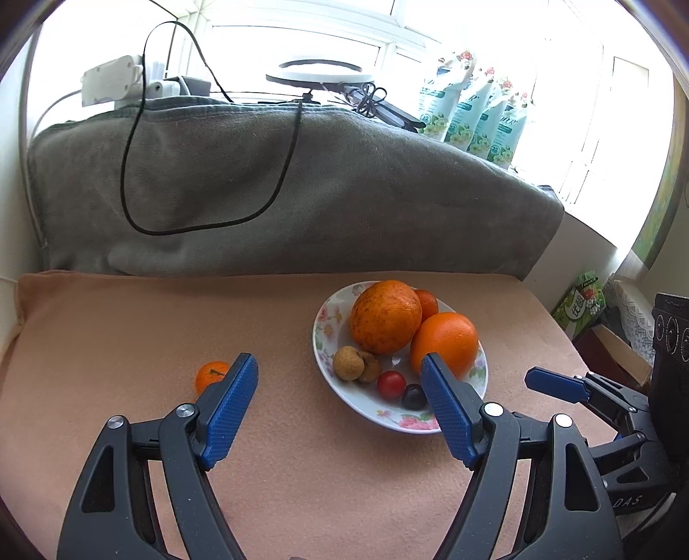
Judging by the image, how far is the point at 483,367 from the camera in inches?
9.07

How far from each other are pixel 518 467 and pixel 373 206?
1.006 feet

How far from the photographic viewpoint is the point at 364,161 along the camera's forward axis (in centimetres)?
22.9

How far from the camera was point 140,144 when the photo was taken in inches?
6.18

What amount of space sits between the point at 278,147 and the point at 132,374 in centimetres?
24.4

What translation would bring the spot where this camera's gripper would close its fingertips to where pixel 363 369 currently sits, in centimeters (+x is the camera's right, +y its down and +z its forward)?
(1.8, 3.0, 6.8)

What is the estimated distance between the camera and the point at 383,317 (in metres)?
0.21

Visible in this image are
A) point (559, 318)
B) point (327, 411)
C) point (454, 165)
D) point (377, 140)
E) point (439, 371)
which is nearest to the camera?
point (439, 371)

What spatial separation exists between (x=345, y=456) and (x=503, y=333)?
0.28 m

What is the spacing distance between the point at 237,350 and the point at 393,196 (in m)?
0.21

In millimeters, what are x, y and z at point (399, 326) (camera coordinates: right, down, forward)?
(49, 33, 210)

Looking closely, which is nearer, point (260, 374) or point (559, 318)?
point (260, 374)

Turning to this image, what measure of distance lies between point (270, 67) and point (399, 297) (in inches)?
21.12

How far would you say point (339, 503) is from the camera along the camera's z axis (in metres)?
0.14

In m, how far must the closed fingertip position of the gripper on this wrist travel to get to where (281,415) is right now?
0.10

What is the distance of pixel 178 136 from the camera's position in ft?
0.54

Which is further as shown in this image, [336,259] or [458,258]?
[458,258]

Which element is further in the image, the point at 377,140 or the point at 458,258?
the point at 458,258

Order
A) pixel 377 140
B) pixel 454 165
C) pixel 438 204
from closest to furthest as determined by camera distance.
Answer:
pixel 377 140 → pixel 454 165 → pixel 438 204

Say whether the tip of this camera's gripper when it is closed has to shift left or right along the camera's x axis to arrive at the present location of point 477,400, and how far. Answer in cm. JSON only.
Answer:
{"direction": "right", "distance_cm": 4.9}

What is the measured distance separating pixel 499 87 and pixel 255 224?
55.7cm

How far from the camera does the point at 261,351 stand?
23.1cm

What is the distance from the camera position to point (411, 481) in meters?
0.16

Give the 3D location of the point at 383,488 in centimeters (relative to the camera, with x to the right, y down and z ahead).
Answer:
(3.3, 15.3, 15.5)

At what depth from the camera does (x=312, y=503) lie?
0.455 feet

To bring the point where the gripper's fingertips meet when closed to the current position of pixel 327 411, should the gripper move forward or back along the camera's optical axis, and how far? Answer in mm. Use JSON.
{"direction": "forward", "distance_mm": 71}

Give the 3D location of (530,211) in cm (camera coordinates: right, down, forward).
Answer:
(31.0, -12.1, 33.6)
